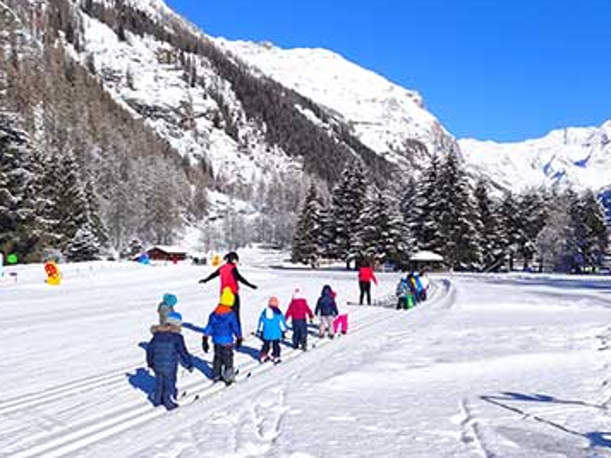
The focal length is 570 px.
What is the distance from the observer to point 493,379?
8.22 metres

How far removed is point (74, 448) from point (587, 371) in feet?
23.7

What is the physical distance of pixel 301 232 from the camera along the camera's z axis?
65877 mm

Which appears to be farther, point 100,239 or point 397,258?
point 100,239

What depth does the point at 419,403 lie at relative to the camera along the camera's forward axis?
7.04m

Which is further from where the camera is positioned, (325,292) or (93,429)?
(325,292)

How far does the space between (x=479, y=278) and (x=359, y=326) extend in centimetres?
2419

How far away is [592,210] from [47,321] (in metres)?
51.4

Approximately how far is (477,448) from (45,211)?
45181 millimetres

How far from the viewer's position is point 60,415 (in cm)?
688

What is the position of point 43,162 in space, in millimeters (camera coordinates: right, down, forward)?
(-21331, -5352, 50255)

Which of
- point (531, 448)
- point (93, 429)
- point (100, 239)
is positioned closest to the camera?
point (531, 448)

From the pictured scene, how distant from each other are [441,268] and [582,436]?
46.1 meters

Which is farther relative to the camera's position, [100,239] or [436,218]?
[100,239]

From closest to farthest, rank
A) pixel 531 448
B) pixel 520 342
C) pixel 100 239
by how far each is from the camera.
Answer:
1. pixel 531 448
2. pixel 520 342
3. pixel 100 239

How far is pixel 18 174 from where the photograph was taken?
3095 centimetres

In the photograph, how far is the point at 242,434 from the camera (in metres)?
6.04

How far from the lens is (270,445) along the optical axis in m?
5.64

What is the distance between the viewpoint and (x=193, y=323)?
15872 millimetres

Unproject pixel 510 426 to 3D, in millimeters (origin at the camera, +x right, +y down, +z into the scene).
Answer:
(2229, 2145, 5861)

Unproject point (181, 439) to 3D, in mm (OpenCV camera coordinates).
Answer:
(-1269, 2189, 5924)

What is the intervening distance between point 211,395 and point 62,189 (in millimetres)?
48469

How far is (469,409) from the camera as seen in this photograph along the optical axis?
6.66 meters
